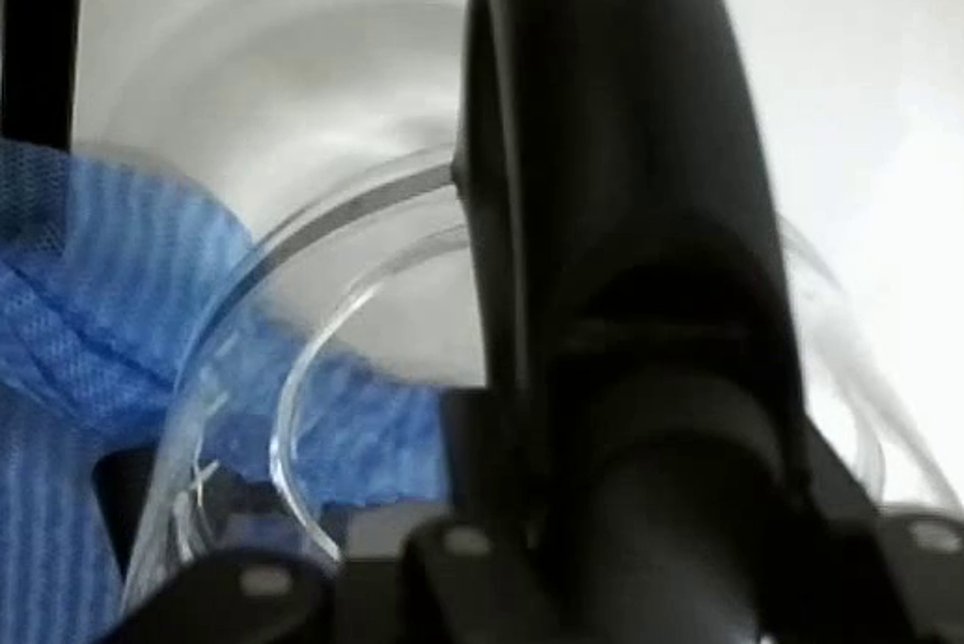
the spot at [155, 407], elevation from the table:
21 mm
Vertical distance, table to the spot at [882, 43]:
0 mm
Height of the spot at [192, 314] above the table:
16 mm
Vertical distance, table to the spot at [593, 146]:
126 mm
